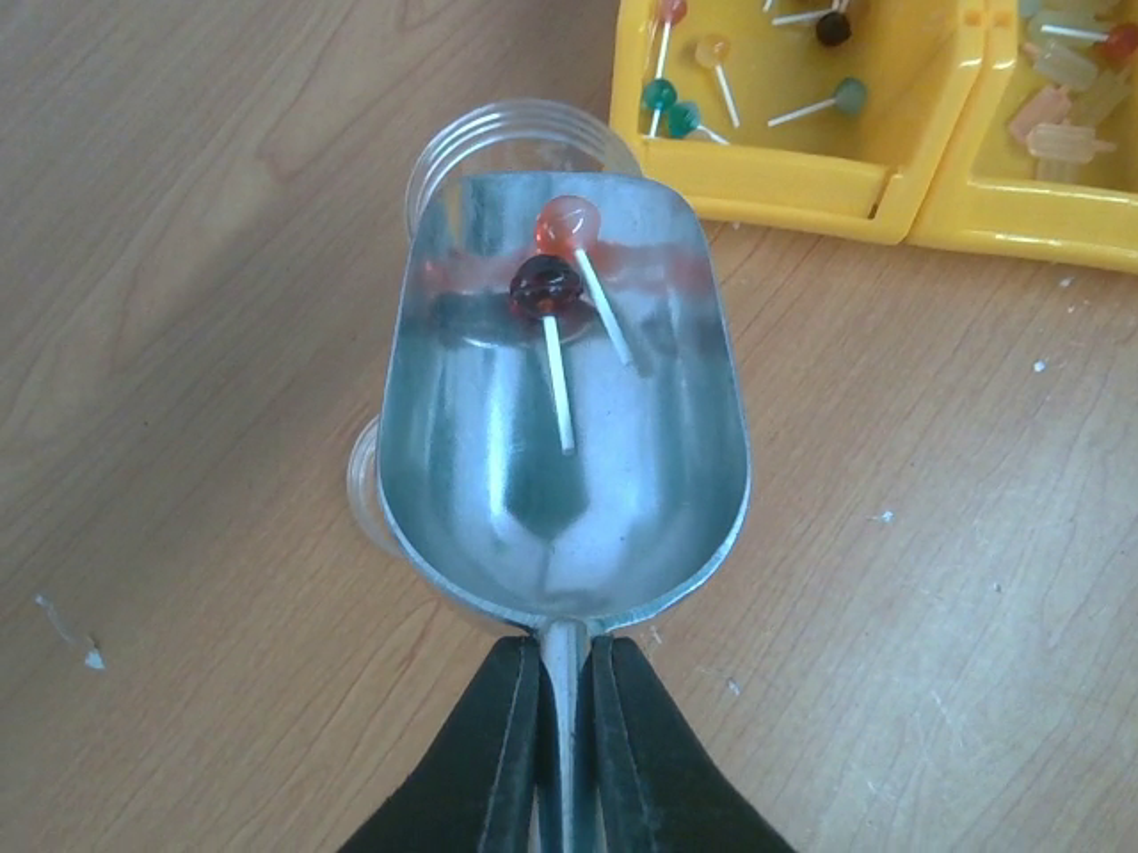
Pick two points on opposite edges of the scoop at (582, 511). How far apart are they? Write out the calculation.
True span ≈ 5.1 cm
Edge pixels: (384, 511), (744, 511)
Span in pixels = 744 - 384 = 360 px
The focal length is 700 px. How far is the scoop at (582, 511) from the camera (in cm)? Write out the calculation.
Depth = focal length · true span / span in pixels = 700 · 5.1 / 360 = 9.9 cm
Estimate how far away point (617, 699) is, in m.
0.072
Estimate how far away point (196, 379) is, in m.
0.286
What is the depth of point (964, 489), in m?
0.279
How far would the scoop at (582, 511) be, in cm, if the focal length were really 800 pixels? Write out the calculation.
Depth = focal length · true span / span in pixels = 800 · 5.1 / 360 = 11.3 cm
